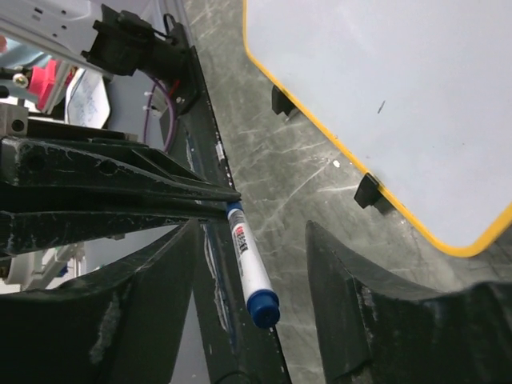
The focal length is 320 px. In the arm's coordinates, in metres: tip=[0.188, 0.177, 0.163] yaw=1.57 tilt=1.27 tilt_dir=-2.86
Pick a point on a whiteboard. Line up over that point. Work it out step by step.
Whiteboard: pixel (404, 80)
Spot straight below the gripper: (251, 229)
Gap right in the picture ≈ 0.056 m
Gap up in the picture ≈ 0.095 m
Picture right, in the arm's axes = (cos(yaw), sin(yaw)) = (cos(1.57), sin(1.57)) = (0.001, 1.000)
Picture up, in the arm's axes = (-sin(yaw), cos(yaw)) = (-1.000, 0.001)
Move = gap right · picture right + gap up · picture up = 0.056 · (0.001, 1.000) + 0.095 · (-1.000, 0.001) = (-0.095, 0.056) m
Goal = tip + move = (0.188, 0.177) + (-0.095, 0.056) = (0.093, 0.233) m
Distance to move = √((-0.095)² + 0.056²) = 0.110 m
Lined up before the move (within 0.02 m)? 0.110 ≥ 0.02, so no
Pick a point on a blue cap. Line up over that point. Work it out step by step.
Blue cap: pixel (264, 302)
Spot straight below the gripper: (251, 229)
Gap right in the picture ≈ 0.037 m
Gap up in the picture ≈ -0.030 m
Picture right, in the arm's axes = (cos(yaw), sin(yaw)) = (cos(1.57), sin(1.57)) = (0.001, 1.000)
Picture up, in the arm's axes = (-sin(yaw), cos(yaw)) = (-1.000, 0.001)
Move = gap right · picture right + gap up · picture up = 0.037 · (0.001, 1.000) + (-0.030) · (-1.000, 0.001) = (0.030, 0.037) m
Goal = tip + move = (0.188, 0.177) + (0.030, 0.037) = (0.218, 0.214) m
Distance to move = √(0.030² + 0.037²) = 0.048 m
Lined up before the move (within 0.02 m)? 0.048 ≥ 0.02, so no
